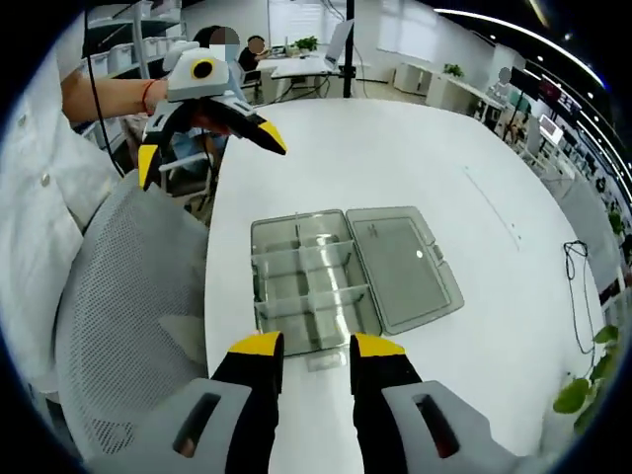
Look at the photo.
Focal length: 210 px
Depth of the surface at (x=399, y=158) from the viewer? 16.4 in
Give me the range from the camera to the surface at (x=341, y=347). 6.7 in
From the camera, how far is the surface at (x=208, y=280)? 9.9 in
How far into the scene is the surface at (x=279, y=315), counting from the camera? 8.9 in
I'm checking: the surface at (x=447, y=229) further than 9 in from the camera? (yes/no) yes
